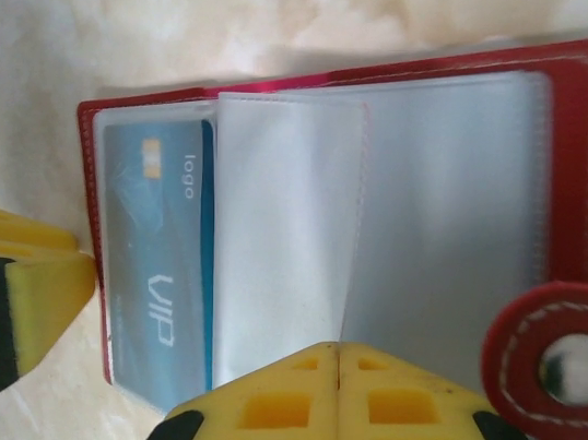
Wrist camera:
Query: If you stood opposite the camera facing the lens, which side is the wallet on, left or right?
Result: left
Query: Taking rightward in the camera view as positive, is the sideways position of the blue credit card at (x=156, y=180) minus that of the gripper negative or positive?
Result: negative
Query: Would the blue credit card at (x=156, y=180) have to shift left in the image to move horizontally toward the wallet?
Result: no
